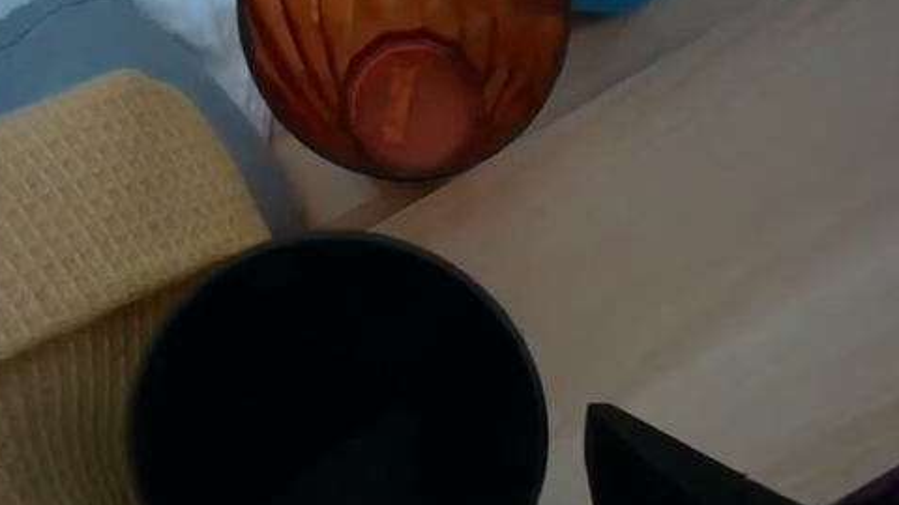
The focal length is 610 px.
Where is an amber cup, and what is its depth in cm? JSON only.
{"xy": [366, 77], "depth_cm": 15.9}
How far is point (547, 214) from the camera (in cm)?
24.5
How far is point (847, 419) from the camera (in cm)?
26.4
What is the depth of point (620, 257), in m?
0.25
